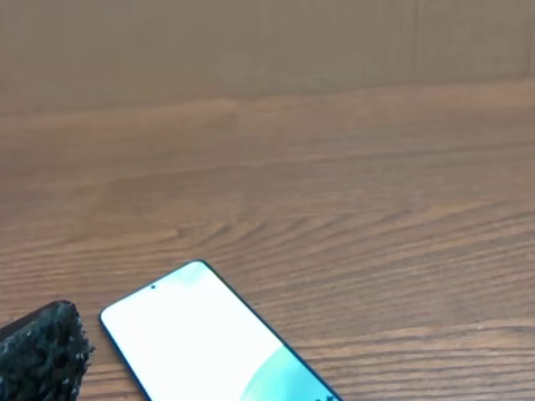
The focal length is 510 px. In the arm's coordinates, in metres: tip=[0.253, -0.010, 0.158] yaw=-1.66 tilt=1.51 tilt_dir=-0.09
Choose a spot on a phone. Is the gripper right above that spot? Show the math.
Phone: at (225, 378)
Where the gripper would land: below the picture
Error right in the picture ≈ -0.060 m
Error up in the picture ≈ 0.109 m
Picture right, in the arm's axes = (cos(yaw), sin(yaw)) = (cos(-1.66), sin(-1.66)) = (-0.089, -0.996)
Picture up, in the arm's axes = (-sin(yaw), cos(yaw)) = (0.996, -0.089)
Move = error right × picture right + error up × picture up = -0.060 × (-0.089, -0.996) + 0.109 × (0.996, -0.089) = (0.114, 0.050) m
Target = tip + move = (0.253, -0.010) + (0.114, 0.050) = (0.367, 0.040) m
Length of the move = √(0.114² + 0.050²) = 0.124 m
Lined up (within 0.02 m)? 0.124 ≥ 0.02, so no
